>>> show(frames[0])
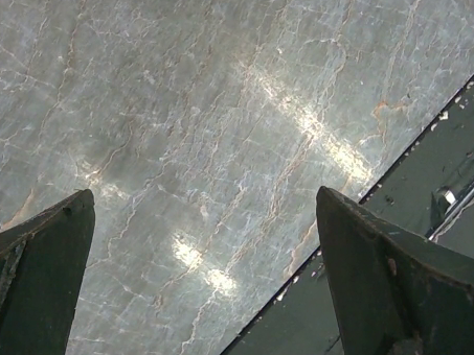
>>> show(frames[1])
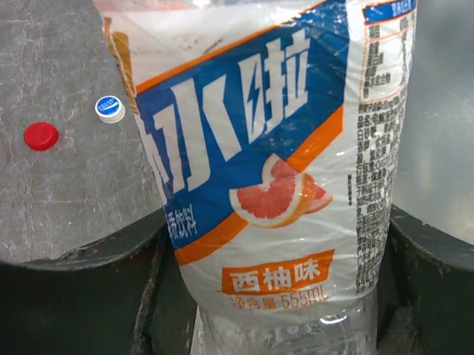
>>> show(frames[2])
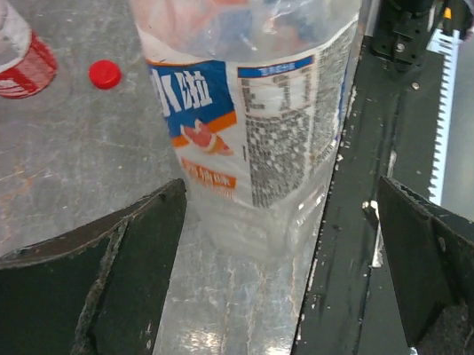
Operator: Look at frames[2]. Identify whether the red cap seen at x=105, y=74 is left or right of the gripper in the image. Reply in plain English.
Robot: My answer: left.
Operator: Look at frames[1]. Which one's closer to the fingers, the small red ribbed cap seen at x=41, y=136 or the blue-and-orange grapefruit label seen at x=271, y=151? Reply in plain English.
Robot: It would be the blue-and-orange grapefruit label.
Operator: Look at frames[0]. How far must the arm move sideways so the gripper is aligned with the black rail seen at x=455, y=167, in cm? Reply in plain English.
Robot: Should be 19.5cm right.
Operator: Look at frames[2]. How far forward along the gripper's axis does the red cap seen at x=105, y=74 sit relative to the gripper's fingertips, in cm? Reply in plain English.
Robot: About 22.0cm along the axis.
